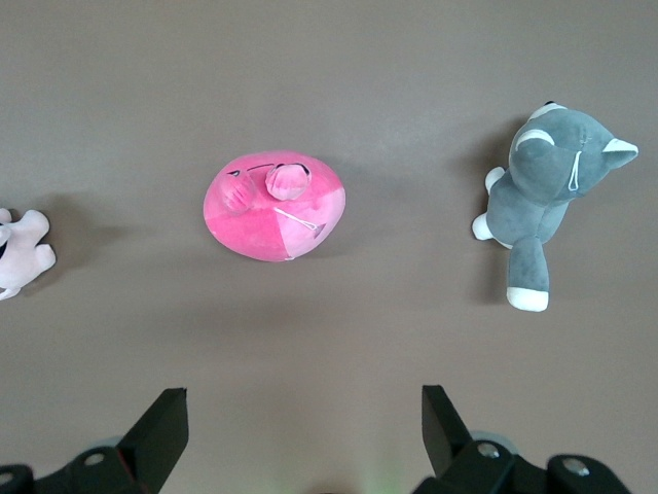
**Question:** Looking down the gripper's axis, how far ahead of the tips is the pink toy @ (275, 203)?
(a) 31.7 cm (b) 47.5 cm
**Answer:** a

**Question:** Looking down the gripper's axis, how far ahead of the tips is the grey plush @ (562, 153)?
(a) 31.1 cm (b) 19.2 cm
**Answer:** a

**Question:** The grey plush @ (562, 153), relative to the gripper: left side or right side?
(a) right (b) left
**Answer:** a

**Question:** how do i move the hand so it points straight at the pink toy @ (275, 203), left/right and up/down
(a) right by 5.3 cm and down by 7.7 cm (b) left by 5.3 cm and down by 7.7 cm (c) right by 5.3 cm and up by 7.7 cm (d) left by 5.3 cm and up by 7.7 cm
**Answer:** d

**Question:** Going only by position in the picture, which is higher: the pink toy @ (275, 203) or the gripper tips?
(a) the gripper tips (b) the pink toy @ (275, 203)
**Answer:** b

